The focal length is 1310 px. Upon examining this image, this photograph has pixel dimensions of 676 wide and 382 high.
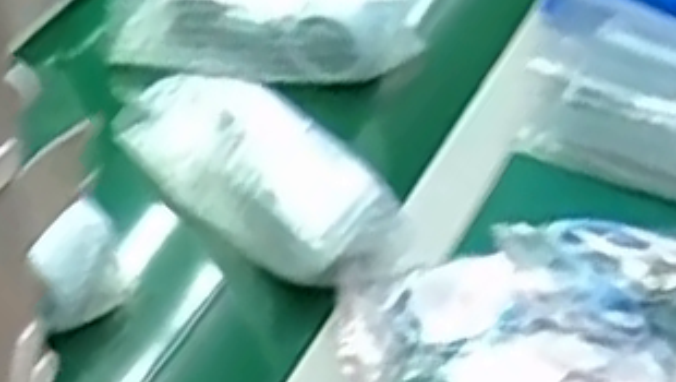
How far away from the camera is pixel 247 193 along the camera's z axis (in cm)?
77.0

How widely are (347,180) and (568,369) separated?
0.562 feet

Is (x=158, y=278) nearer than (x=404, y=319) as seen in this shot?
No

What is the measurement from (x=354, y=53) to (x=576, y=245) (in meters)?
0.20

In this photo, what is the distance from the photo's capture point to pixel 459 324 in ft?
2.49

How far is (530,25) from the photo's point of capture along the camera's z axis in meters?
0.94

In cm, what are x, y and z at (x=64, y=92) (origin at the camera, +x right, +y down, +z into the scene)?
(-20.6, -7.4, 97.5)

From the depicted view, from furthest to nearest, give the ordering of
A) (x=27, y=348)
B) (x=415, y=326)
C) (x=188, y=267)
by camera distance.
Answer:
1. (x=188, y=267)
2. (x=415, y=326)
3. (x=27, y=348)

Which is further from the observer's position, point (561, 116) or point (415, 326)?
point (561, 116)

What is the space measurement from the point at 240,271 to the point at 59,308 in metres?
0.13

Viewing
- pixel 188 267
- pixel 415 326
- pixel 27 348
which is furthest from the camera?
pixel 188 267

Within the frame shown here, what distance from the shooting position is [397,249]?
2.654ft

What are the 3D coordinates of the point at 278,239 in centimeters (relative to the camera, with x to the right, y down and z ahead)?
(-3.5, 2.8, 77.0)

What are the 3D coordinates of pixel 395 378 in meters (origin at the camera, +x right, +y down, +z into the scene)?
(0.032, 0.104, 0.735)

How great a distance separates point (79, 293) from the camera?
0.72 metres

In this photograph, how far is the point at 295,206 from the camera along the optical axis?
79.7 centimetres

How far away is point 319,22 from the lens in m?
0.89

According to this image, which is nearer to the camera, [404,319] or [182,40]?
[404,319]

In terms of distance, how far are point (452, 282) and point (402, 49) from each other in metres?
0.20

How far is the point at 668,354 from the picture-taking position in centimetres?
74.1

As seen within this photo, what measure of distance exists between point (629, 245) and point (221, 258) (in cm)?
24.6

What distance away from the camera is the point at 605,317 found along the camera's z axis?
0.76m

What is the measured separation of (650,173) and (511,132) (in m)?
0.09
